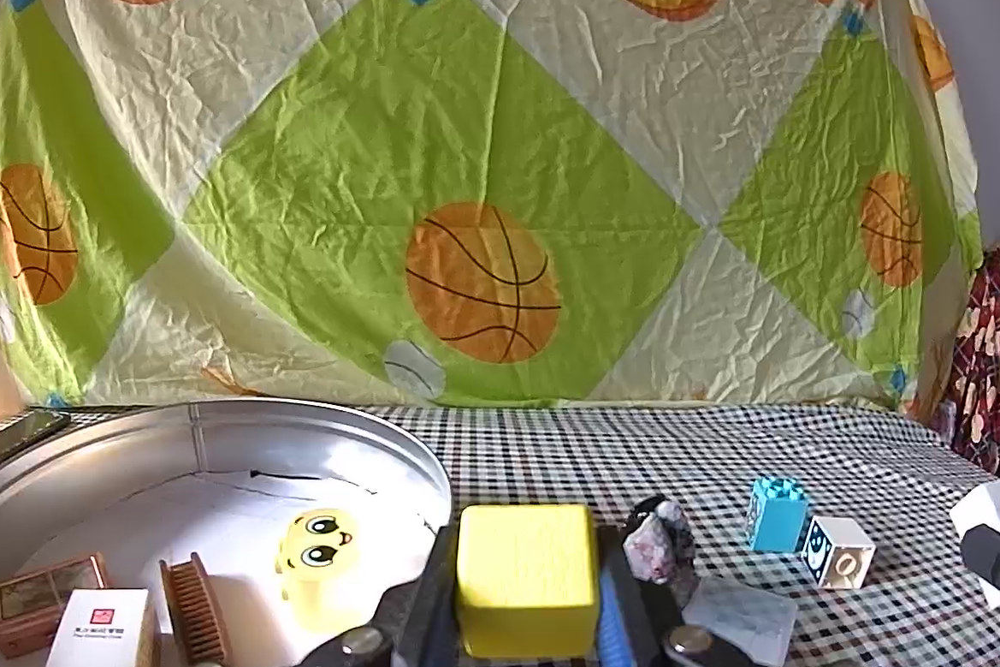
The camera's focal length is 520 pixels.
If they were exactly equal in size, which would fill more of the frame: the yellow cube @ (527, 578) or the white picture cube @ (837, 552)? the yellow cube
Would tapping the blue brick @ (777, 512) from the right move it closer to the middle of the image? yes
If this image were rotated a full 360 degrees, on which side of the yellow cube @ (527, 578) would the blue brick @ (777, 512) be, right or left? right
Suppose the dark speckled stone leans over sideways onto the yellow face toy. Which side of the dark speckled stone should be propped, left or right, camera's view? left
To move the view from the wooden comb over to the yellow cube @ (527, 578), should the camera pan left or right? right
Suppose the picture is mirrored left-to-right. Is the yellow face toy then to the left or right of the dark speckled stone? right
